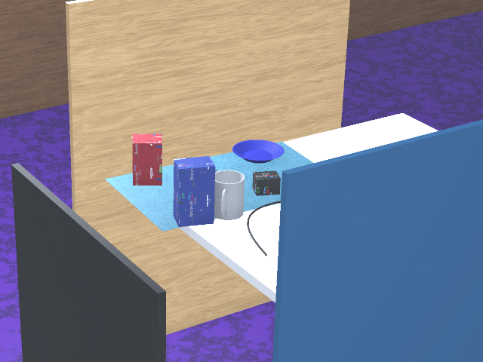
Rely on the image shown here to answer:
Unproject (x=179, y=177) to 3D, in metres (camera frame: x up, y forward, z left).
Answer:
(0.009, 3.003, 0.158)

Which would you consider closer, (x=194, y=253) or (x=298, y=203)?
(x=298, y=203)

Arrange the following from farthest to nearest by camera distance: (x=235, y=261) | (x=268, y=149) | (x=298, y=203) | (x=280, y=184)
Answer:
(x=268, y=149)
(x=280, y=184)
(x=235, y=261)
(x=298, y=203)

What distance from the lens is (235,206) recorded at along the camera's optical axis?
121.91 inches

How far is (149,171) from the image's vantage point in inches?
128.55

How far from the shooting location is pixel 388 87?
6300 mm

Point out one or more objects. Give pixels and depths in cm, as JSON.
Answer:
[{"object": "plate", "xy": [258, 151], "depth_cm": 351.1}]

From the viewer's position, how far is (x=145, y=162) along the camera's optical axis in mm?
3252

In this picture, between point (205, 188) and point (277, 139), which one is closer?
point (205, 188)

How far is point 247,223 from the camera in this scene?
10.122 feet

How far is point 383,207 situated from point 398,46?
13.868 ft

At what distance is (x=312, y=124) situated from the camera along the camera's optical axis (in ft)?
13.354

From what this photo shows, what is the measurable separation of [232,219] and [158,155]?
299mm

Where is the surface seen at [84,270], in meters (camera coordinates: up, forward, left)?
(-0.215, 2.839, 0.376)

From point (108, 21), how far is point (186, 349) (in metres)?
1.175

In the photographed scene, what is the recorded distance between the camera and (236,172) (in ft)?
10.280

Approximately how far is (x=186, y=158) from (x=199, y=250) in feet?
3.249

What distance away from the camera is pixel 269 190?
324.6 centimetres
